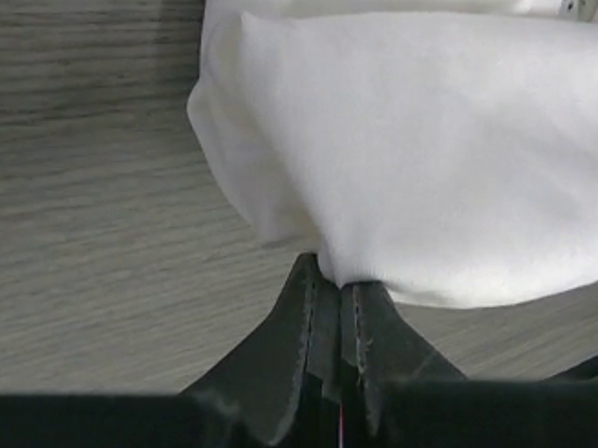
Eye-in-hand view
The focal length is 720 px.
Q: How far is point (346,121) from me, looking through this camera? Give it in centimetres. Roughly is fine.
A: 15 cm
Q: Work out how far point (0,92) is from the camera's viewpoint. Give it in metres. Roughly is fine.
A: 0.15 m
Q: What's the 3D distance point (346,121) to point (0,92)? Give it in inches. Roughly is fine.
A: 3 in
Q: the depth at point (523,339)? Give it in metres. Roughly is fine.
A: 0.32 m
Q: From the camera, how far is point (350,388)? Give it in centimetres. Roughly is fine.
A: 8 cm
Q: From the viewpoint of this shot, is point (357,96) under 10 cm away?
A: no
